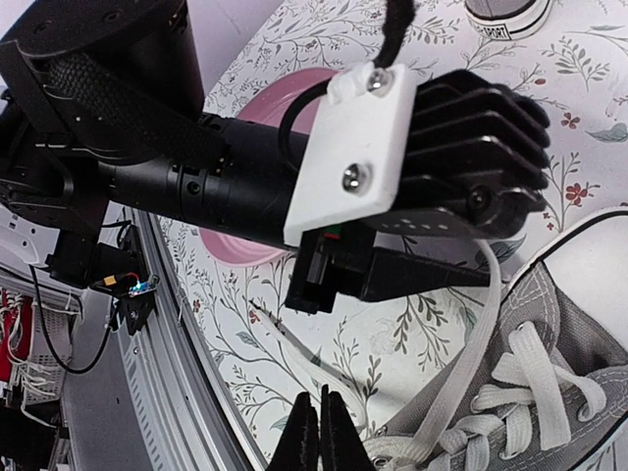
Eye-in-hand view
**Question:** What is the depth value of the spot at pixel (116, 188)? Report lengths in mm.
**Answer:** The depth is 144 millimeters.

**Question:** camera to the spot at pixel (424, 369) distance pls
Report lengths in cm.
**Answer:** It's 17 centimeters away.

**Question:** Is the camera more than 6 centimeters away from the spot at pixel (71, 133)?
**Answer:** yes

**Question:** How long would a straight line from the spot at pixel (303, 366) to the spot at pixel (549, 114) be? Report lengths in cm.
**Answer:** About 23 centimeters, straight-line.

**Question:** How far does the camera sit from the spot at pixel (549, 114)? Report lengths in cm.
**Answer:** Depth: 17 centimeters.

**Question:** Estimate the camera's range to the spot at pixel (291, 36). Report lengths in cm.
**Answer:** Approximately 40 centimeters.

